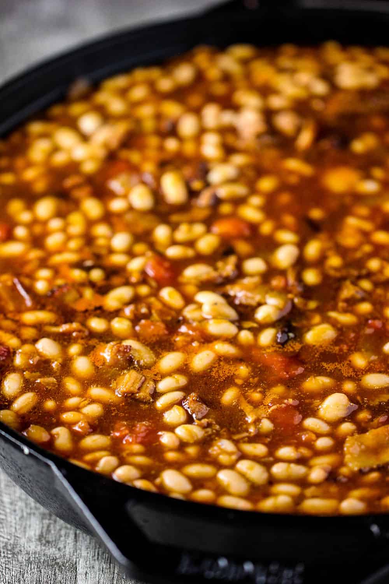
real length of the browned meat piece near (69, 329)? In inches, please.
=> 0.7in
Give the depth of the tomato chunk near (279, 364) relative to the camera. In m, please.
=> 0.482m
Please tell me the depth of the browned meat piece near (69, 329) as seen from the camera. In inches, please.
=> 19.4in
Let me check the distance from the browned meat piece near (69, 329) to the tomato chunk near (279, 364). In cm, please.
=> 8.9cm
